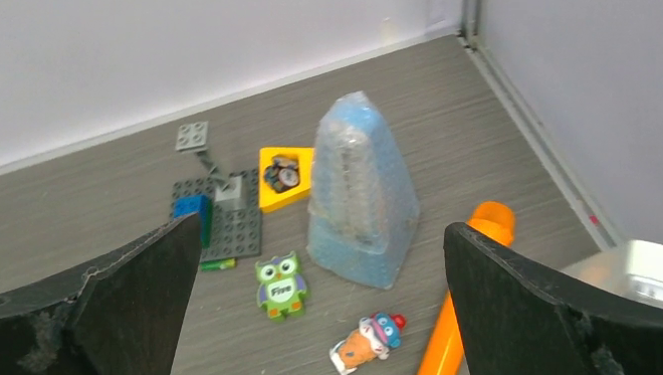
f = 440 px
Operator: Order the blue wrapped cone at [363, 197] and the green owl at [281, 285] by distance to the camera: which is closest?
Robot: The blue wrapped cone
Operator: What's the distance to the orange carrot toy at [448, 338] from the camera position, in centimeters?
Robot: 40.4 cm
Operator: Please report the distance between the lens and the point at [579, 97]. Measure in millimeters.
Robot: 490 mm
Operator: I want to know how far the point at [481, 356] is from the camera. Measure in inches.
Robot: 4.4 in
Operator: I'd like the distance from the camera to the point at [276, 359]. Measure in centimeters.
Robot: 45.4 cm
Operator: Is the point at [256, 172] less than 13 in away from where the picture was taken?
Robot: No
